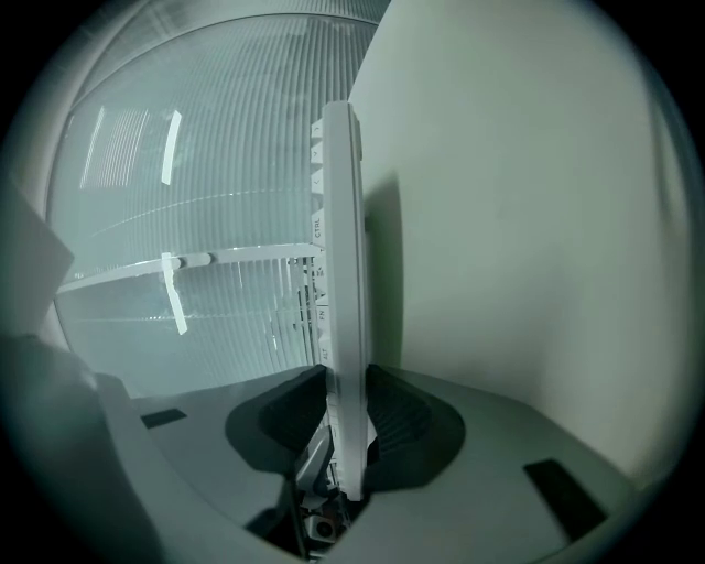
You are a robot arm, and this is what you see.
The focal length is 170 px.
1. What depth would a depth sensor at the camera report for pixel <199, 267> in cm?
About 33.2cm
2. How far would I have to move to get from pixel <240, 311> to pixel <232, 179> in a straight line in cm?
About 33.0cm
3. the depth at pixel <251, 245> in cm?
About 35.5cm
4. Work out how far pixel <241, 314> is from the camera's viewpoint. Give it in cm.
About 38.7cm
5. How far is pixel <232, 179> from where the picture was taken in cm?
About 30.6cm
